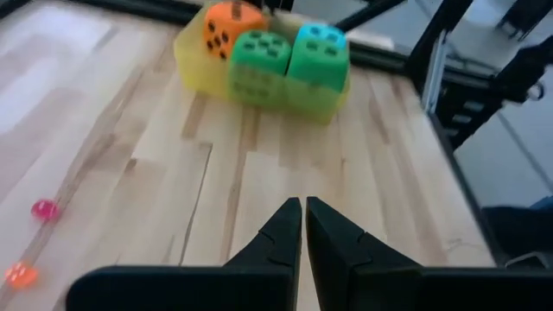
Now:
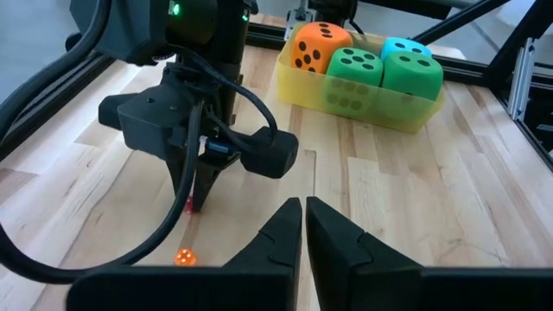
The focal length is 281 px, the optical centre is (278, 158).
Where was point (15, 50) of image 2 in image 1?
out of view
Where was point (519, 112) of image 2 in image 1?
[431, 105]
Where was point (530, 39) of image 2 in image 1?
[444, 31]
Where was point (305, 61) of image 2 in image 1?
[216, 43]
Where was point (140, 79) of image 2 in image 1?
[10, 54]
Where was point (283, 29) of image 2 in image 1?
[202, 5]
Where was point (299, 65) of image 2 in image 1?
[210, 47]
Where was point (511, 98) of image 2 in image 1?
[425, 89]
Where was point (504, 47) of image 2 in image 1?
[422, 36]
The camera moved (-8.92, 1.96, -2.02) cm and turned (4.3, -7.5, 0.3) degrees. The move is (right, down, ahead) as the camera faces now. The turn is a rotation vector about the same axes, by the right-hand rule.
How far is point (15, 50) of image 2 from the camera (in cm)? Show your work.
Match in image 1: out of view, so can't triangulate
Depth ~ 205.0 cm
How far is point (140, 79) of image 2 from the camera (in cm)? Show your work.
Match in image 1: (10, 54)
Lens distortion: small
Corrected for the turn = (10, 54) rotated by (-4.3, 7.5, -0.3) degrees = (77, 88)
Parallax in x = 77 - 140 = -63 px
Pixels from centre = 77 - 278 = -201 px
Depth = (focal length * move right - pixels from centre * move ahead) / parallax = (281 * (-8.92) - (-201) * (-2.02)) / (-63) = (-2506.52 - 406.02) / (-63) = -2912.54 / (-63) = 46.2 cm
